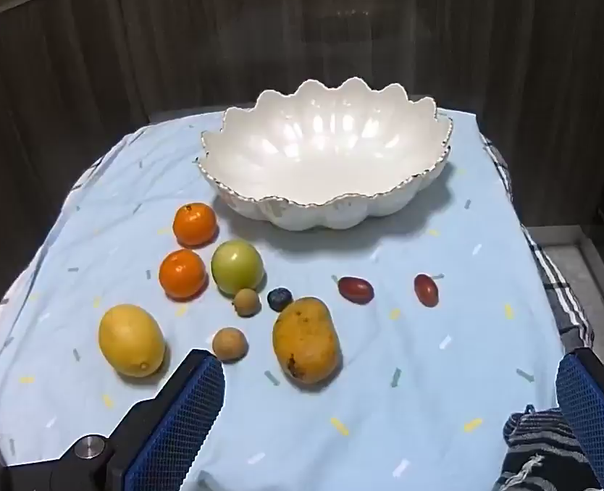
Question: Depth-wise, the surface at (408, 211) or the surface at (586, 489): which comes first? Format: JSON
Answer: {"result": "surface at (586, 489)"}

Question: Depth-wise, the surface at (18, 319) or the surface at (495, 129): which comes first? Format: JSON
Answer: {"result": "surface at (18, 319)"}

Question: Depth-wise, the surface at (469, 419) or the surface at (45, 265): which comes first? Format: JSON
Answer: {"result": "surface at (469, 419)"}

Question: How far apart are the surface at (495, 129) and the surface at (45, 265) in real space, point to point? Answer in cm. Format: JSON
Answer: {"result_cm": 82.3}

